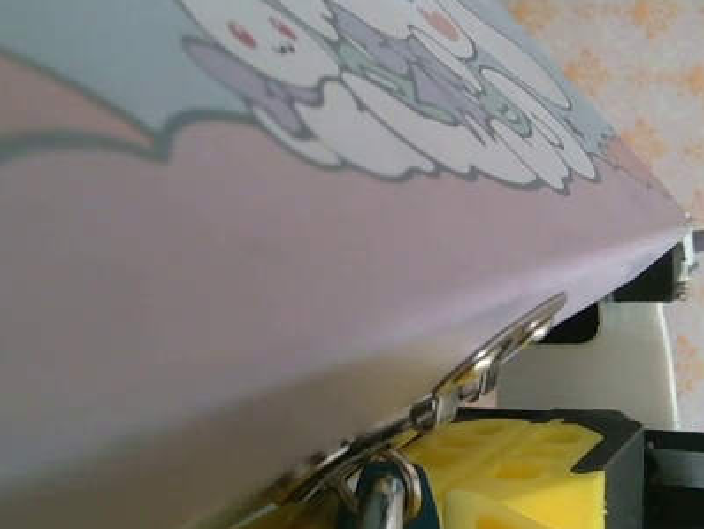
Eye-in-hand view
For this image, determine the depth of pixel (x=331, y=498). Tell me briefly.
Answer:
Roughly 8.1 centimetres.
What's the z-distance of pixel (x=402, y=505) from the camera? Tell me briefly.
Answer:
I'd estimate 7.0 centimetres.
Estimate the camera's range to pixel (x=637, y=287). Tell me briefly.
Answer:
Approximately 18.3 centimetres.
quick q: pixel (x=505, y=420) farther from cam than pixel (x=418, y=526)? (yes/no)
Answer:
Yes
